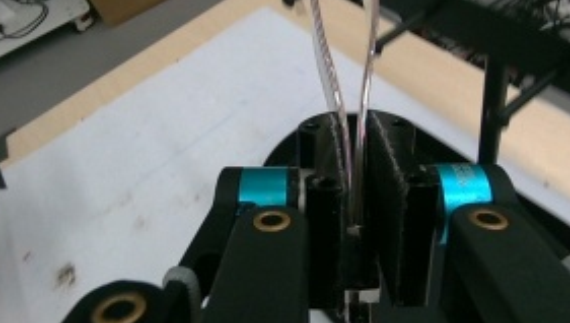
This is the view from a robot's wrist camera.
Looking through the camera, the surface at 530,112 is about 394 mm away.
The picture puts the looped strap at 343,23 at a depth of 521 mm.
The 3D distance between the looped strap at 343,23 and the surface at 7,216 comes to 415 mm.
